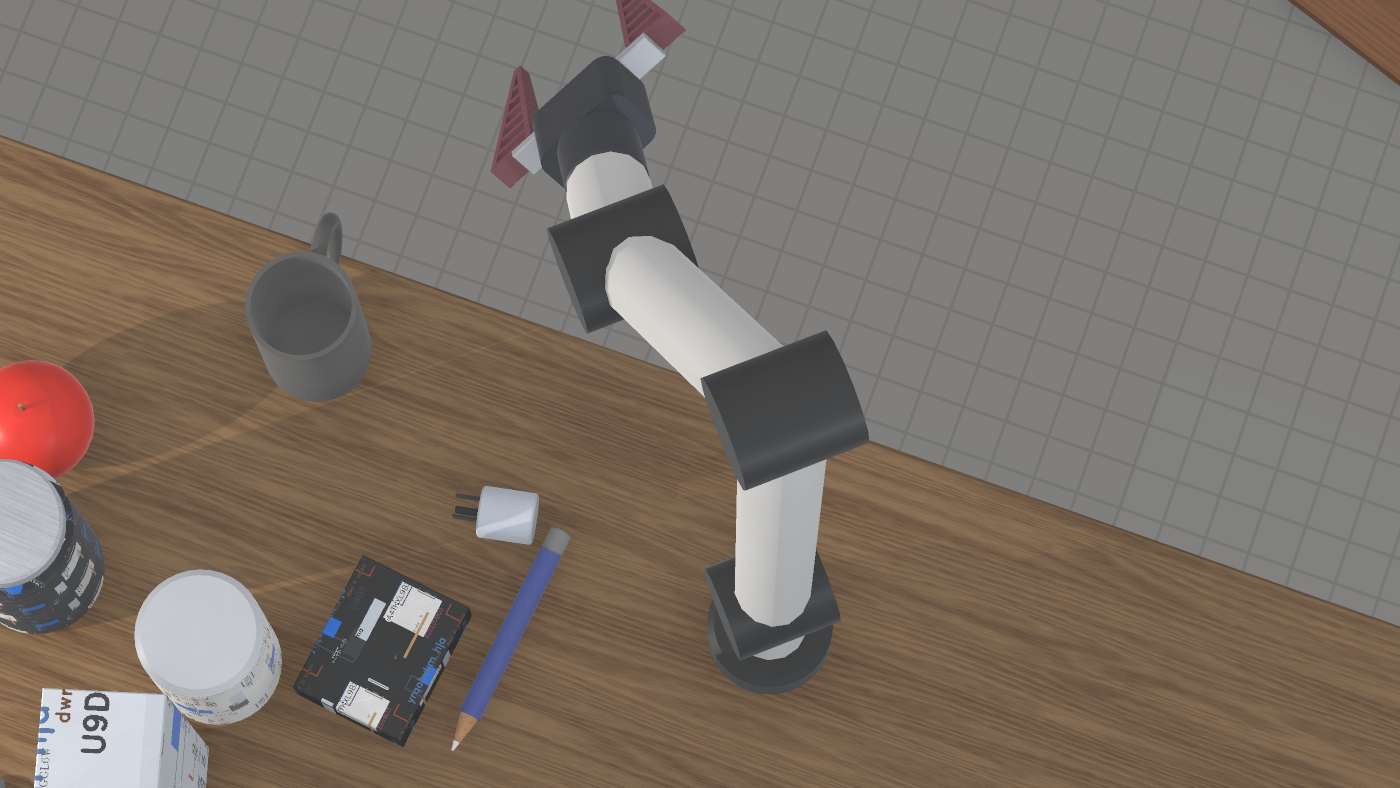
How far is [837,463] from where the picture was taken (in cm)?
254.8

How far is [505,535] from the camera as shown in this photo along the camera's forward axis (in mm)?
2514

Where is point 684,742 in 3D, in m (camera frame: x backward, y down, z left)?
(-2.510, 0.206, 0.009)

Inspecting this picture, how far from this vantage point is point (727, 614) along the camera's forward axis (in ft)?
7.774

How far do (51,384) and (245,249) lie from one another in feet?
0.515

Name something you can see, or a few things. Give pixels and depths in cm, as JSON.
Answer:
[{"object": "can", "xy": [208, 646], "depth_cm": 241.2}, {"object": "charger", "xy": [502, 514], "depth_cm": 250.9}]

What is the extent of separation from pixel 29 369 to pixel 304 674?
243mm

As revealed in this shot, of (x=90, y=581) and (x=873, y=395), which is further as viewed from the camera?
(x=873, y=395)

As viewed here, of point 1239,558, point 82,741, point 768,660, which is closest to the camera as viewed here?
point 82,741

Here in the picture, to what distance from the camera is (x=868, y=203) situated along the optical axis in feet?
11.235

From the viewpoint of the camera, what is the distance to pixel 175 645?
2412 mm

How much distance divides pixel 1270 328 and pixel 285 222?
31.36 inches

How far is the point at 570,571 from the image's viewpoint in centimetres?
253.3

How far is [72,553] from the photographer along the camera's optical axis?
2.416m

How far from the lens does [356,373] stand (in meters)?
2.539

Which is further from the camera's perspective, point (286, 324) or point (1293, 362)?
point (1293, 362)

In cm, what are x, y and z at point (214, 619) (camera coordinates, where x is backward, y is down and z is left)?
(-241.6, 12.8, 27.6)

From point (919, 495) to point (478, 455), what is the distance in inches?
10.47
